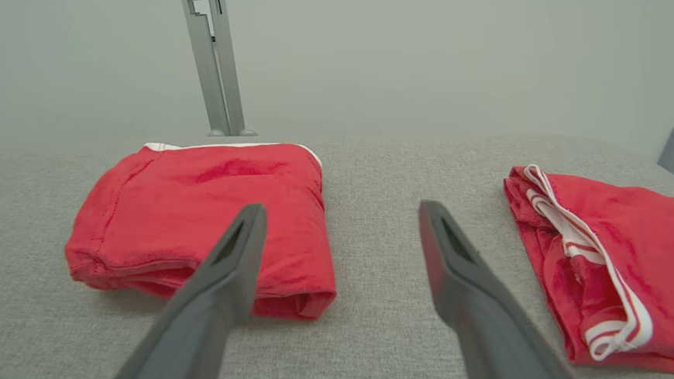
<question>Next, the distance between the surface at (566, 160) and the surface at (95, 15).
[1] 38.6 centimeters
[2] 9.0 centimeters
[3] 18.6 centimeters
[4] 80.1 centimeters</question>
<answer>4</answer>
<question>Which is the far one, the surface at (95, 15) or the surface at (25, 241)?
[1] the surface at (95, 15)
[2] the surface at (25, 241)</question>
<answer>1</answer>
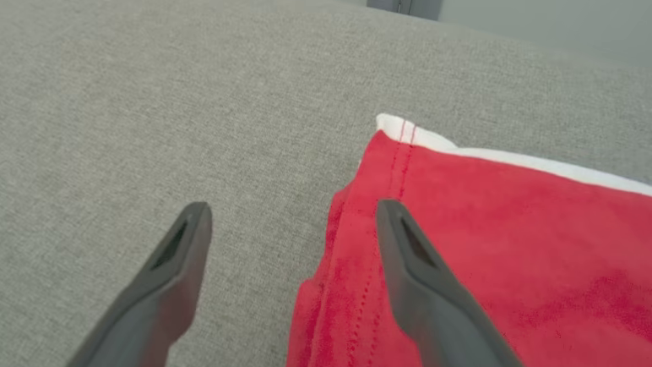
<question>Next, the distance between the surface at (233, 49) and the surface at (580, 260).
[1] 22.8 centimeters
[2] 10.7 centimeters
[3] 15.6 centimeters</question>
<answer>1</answer>
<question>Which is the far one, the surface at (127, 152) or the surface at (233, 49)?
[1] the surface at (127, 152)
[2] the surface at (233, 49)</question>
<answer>2</answer>
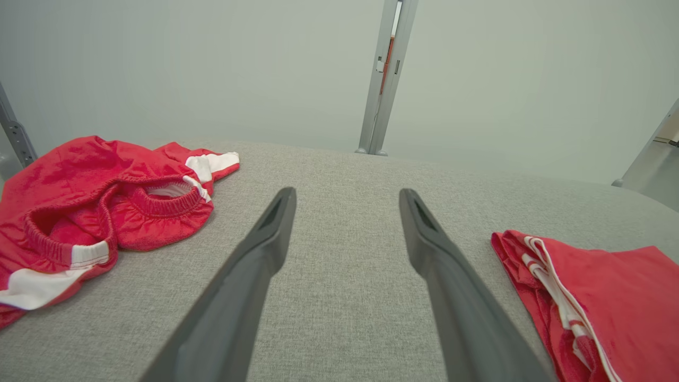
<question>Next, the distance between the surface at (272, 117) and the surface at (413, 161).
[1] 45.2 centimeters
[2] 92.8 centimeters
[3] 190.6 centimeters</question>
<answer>1</answer>
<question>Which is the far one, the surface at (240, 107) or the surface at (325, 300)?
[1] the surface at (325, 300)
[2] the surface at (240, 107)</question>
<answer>2</answer>
